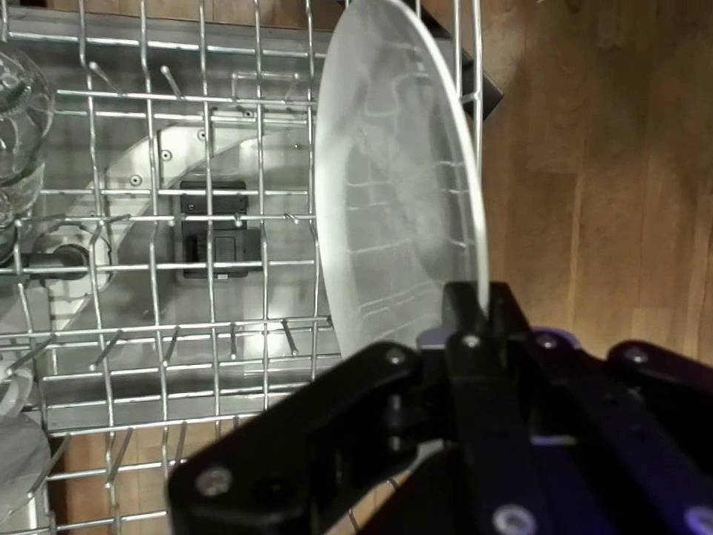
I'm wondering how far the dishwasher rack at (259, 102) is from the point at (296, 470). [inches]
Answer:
15.3 inches.
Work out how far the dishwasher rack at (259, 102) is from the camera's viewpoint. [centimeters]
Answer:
43.5 centimeters.
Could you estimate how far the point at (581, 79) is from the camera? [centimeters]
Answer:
108.3 centimeters.
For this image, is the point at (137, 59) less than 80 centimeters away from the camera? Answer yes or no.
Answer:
Yes.
